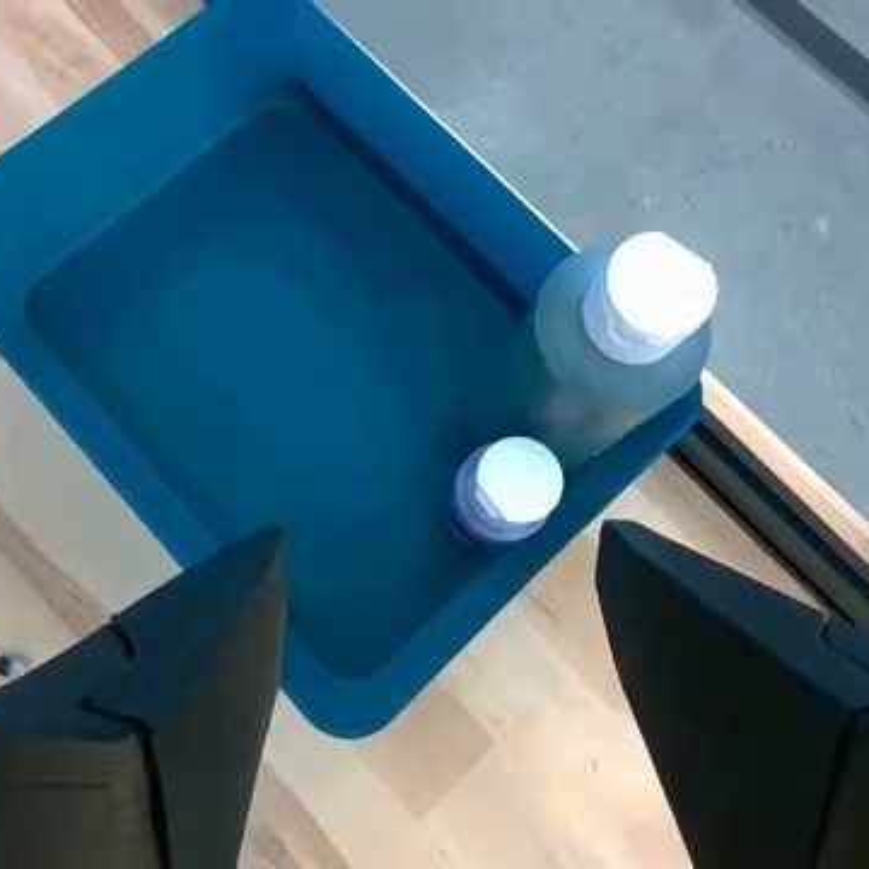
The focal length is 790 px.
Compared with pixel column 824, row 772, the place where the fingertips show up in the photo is higher.
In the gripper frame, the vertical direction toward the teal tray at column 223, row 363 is down.
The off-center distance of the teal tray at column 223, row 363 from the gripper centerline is 84 millimeters left.
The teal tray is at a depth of 353 millimeters.
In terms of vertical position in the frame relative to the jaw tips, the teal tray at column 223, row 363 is further up.
